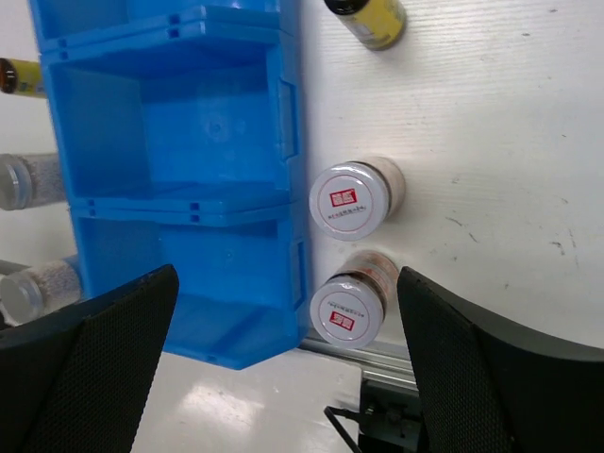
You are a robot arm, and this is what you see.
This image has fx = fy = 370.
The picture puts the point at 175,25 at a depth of 28.8 centimeters.
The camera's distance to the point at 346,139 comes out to 36.7 centimeters.
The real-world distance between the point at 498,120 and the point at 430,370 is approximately 27.4 centimeters.
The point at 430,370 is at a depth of 11.0 centimeters.
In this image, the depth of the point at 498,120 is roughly 31.0 centimeters.
